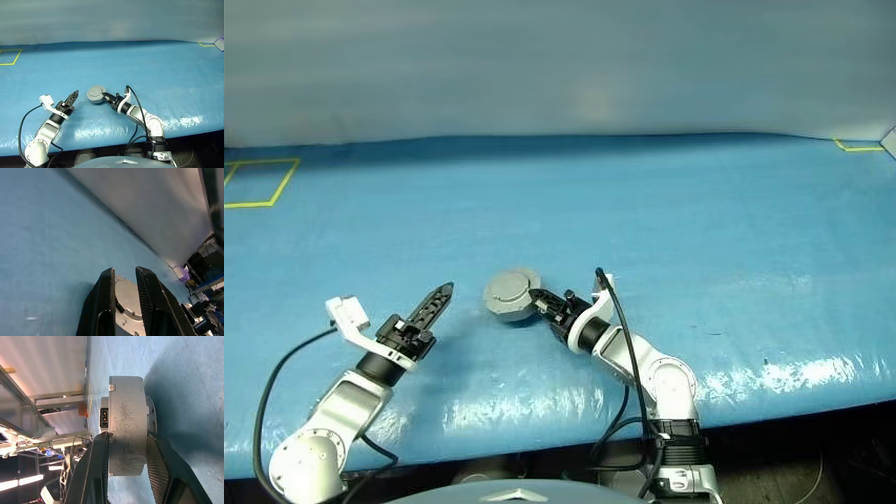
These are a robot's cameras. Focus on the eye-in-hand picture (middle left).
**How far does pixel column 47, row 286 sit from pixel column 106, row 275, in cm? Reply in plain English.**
The vector from pixel column 106, row 275 to pixel column 47, row 286 has a length of 9.3 cm.

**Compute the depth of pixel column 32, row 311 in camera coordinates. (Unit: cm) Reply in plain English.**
The camera sees pixel column 32, row 311 at a depth of 12.0 cm.

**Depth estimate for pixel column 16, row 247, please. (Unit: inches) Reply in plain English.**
The range from the camera to pixel column 16, row 247 is 5.7 in.

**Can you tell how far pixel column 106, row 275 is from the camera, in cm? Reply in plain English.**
The distance from the camera to pixel column 106, row 275 is 8.2 cm.

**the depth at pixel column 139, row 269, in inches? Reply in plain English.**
In camera coordinates, pixel column 139, row 269 has a depth of 3.7 in.

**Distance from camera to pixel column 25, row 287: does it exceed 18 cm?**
No.

